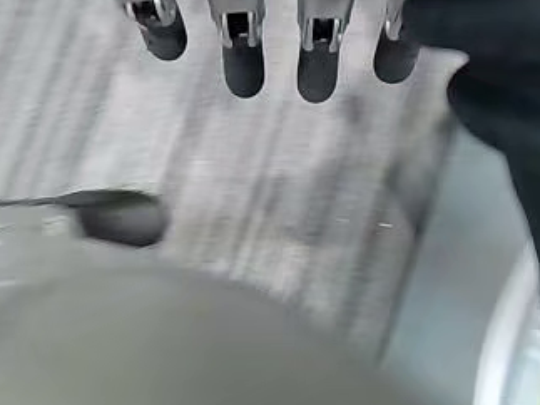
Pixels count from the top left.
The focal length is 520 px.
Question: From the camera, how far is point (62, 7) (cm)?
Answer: 53.1 centimeters

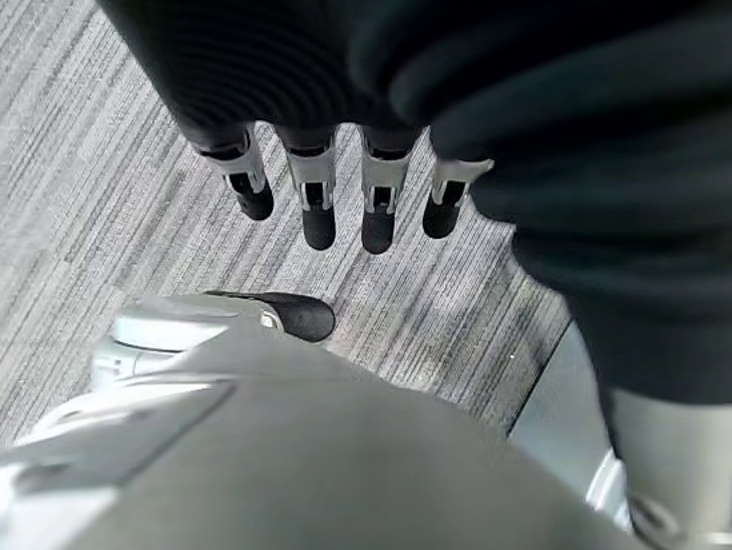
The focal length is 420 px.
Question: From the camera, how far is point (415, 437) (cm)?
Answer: 10.0 centimeters

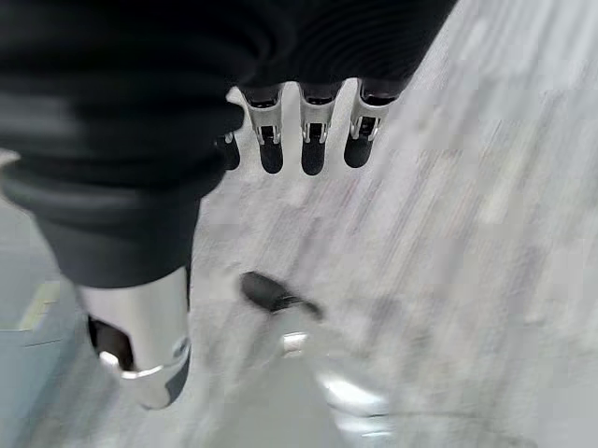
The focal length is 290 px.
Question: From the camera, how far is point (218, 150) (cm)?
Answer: 6.7 centimeters

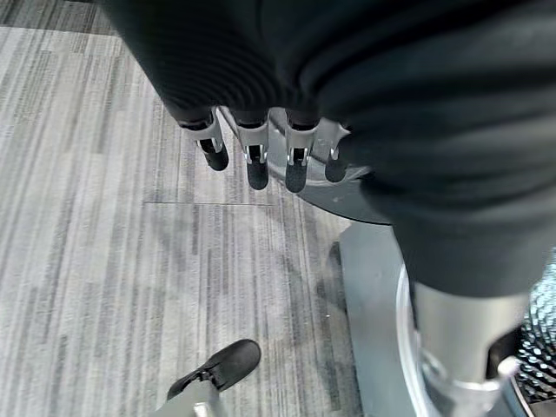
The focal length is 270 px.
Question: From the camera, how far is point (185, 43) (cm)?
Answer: 6.5 centimeters

